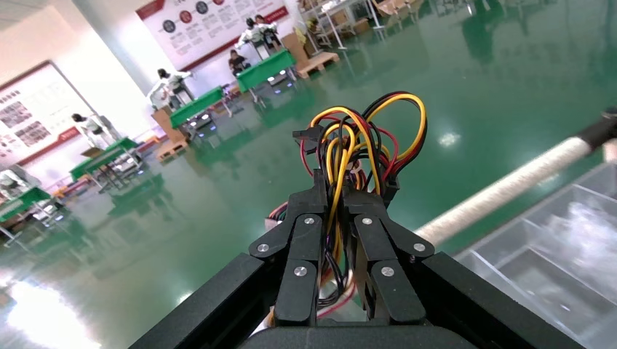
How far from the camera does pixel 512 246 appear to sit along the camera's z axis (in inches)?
15.27

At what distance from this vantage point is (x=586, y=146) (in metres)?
0.398

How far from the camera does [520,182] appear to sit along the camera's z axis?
1.300ft

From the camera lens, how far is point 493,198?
0.401 meters

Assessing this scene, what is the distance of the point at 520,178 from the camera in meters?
0.398

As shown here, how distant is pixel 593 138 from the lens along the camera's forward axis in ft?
1.318

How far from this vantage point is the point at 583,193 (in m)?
0.372

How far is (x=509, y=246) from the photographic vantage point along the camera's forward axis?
1.272 feet

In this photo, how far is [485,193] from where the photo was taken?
41.0 centimetres
